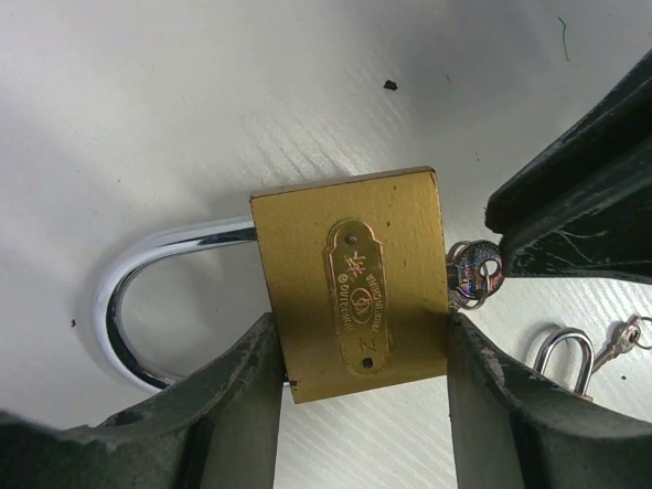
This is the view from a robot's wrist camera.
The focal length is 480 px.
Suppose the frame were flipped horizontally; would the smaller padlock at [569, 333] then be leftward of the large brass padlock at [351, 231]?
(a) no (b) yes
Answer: (b)
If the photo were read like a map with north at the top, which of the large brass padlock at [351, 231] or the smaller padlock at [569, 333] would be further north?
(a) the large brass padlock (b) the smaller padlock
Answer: (a)
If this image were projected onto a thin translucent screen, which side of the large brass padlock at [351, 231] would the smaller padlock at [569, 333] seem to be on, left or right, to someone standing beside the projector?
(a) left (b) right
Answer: (b)
